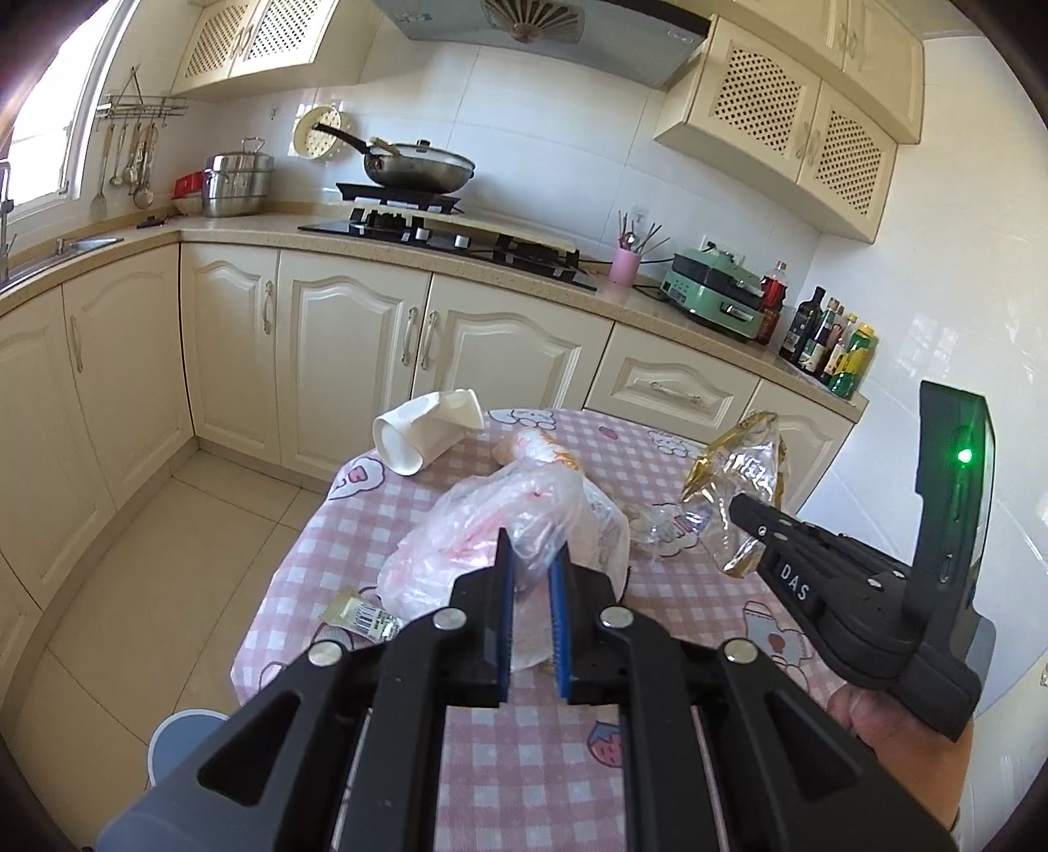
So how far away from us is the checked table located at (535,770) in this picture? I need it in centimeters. 15.7 centimeters
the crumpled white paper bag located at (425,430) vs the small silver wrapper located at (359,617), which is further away The crumpled white paper bag
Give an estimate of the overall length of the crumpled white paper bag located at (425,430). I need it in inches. 3.7 inches
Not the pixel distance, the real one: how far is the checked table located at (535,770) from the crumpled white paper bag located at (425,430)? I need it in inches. 9.7 inches
